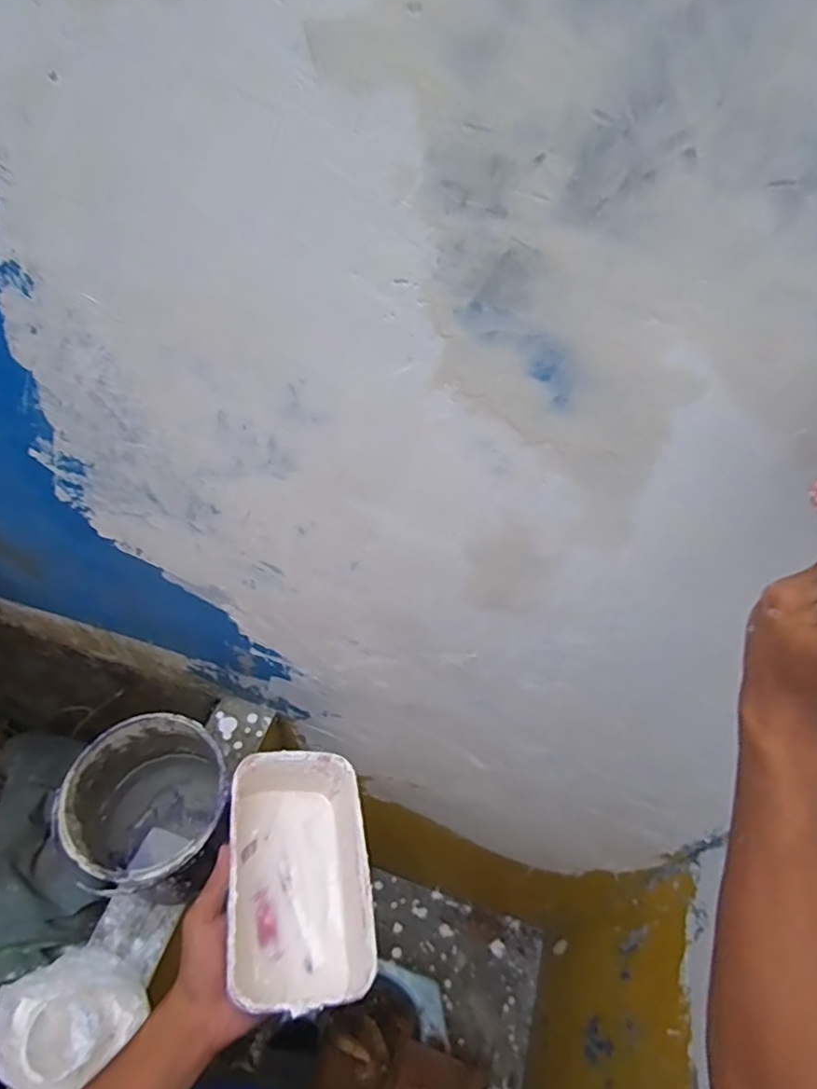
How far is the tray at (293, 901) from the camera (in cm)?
49.9
